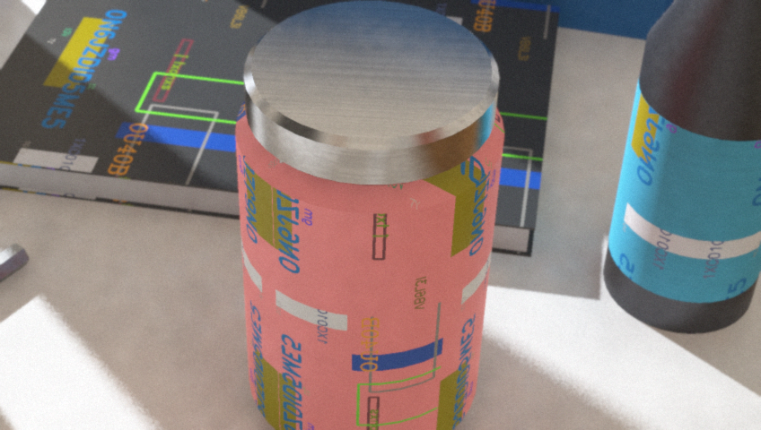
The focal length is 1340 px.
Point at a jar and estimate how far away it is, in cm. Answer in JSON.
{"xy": [367, 216], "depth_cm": 33.6}
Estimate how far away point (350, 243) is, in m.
0.34
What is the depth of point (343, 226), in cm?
33.9
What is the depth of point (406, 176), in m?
0.33
